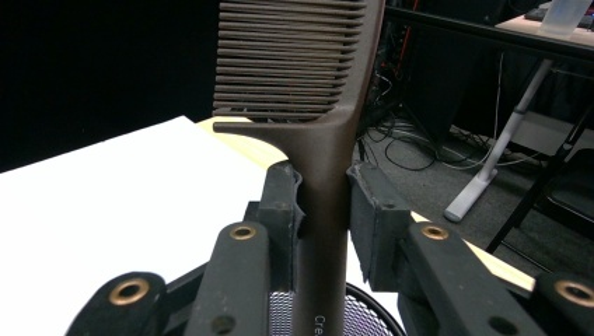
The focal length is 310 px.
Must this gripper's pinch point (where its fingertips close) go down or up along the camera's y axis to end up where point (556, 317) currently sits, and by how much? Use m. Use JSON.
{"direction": "down", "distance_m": 0.019}

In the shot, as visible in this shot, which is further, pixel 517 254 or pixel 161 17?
pixel 517 254

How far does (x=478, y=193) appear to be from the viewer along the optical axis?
53.01 inches

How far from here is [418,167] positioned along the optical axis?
154.4 centimetres

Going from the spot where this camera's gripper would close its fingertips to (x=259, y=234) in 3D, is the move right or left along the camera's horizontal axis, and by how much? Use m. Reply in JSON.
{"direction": "left", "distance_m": 0.017}

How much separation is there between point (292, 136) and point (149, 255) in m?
0.24

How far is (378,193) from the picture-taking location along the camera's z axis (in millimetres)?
76

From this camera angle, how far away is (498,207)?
4.350ft

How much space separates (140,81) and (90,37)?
4.25 inches

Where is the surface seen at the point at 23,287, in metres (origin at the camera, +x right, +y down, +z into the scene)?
(-0.217, 0.095, 0.240)

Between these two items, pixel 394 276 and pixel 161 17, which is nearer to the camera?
pixel 394 276

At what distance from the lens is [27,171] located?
1.146 ft

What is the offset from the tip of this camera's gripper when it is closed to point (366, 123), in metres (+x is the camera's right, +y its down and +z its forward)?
(0.392, -0.256, 1.635)

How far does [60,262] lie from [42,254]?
0.02 m

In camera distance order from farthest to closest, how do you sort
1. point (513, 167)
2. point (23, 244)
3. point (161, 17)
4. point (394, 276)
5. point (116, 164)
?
1. point (513, 167)
2. point (161, 17)
3. point (116, 164)
4. point (23, 244)
5. point (394, 276)

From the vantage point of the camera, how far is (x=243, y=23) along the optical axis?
0.267ft

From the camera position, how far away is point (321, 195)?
0.286 ft

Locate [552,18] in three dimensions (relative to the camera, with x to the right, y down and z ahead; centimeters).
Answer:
(68.3, -39.6, 80.7)

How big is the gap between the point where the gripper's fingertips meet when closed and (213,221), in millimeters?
224

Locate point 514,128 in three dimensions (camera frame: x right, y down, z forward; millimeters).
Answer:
(894, -161, 1237)

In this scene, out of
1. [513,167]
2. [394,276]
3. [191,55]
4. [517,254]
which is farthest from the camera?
[513,167]

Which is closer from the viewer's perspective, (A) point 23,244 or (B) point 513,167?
(A) point 23,244

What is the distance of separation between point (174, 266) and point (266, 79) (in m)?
0.23

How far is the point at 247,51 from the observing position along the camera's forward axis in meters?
0.08

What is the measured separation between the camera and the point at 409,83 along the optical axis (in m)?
1.76

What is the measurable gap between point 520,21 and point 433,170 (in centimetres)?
75.6

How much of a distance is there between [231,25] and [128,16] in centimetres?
57.0
